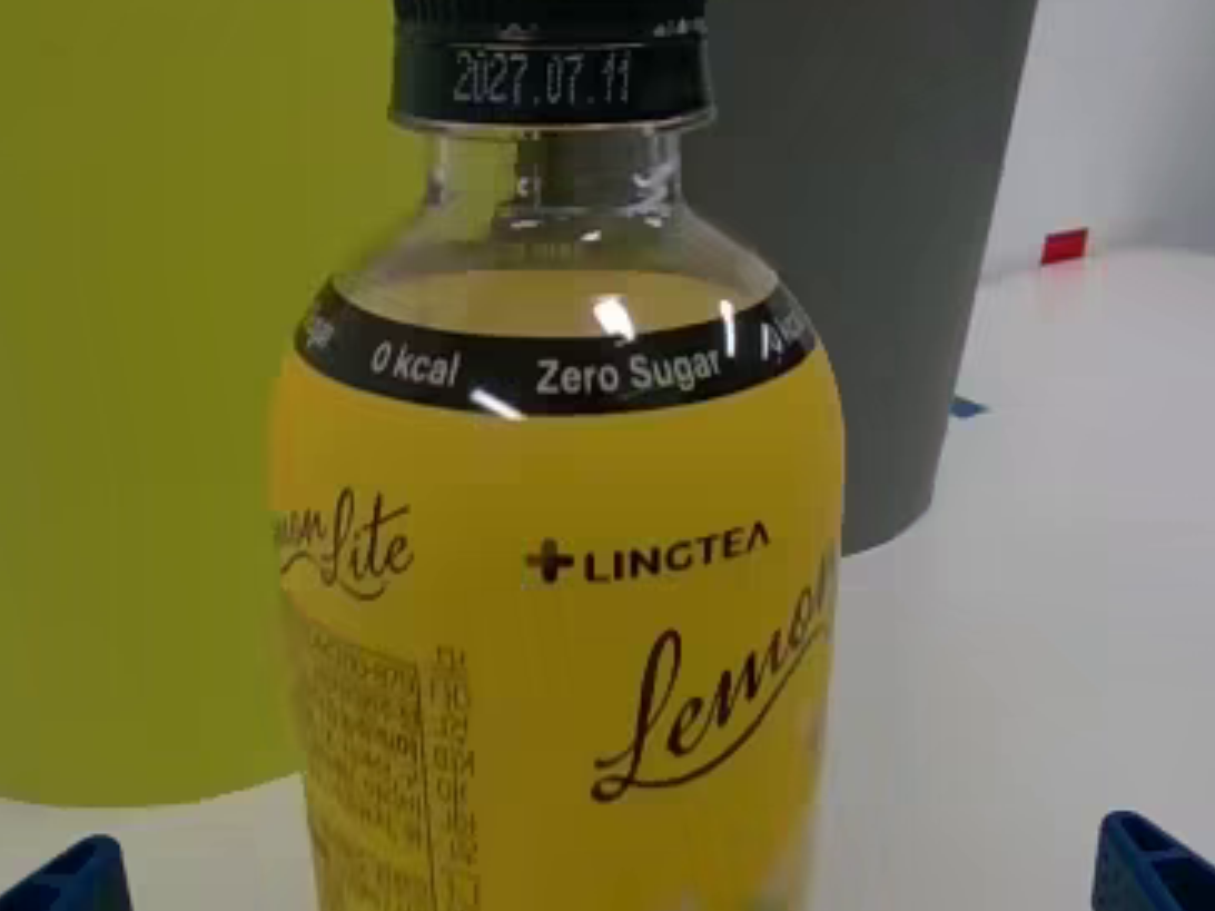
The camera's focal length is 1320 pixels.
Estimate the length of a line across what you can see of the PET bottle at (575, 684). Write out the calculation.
Real size ≈ 5.7 cm
Opposite edges: (292, 684), (829, 684)
Apparent size = 829 − 292 = 537 px
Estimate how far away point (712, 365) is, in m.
0.120
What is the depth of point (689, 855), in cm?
13.3
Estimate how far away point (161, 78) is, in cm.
24.5
